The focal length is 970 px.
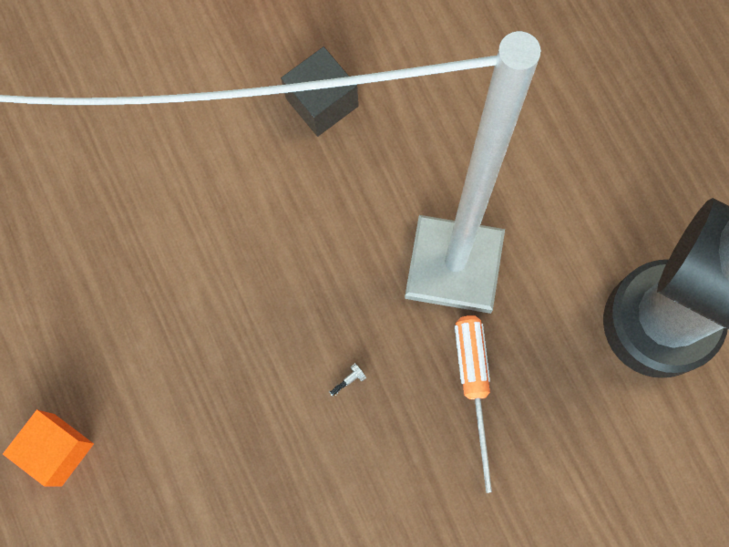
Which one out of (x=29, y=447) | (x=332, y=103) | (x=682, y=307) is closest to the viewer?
(x=682, y=307)

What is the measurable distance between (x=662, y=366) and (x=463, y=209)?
7.21 inches

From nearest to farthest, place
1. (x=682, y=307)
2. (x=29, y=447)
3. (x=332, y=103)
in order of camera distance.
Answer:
(x=682, y=307) < (x=29, y=447) < (x=332, y=103)

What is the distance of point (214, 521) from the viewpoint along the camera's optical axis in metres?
0.608

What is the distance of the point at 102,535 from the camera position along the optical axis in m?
0.607

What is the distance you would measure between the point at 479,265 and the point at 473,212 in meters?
0.135

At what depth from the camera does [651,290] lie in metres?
0.578

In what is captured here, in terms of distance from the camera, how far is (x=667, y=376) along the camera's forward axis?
2.013 ft

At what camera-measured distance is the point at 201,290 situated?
0.641m

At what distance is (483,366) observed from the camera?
0.610 meters

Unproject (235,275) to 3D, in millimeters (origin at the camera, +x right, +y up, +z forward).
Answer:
(-85, -2, 643)

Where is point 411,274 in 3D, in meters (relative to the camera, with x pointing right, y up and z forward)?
(0.030, -0.001, 0.625)

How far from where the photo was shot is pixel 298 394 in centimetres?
62.4

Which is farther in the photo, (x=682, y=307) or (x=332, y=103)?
(x=332, y=103)

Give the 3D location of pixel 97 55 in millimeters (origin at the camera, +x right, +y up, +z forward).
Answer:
(-187, 153, 680)

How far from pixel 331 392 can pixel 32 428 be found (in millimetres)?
184

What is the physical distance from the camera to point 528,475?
0.610m

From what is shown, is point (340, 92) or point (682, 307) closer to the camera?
point (682, 307)

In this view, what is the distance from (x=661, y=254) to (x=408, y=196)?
0.560 feet

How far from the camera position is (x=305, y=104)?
0.630 meters

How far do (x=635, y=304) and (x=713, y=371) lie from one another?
76 mm

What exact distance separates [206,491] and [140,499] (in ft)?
0.136
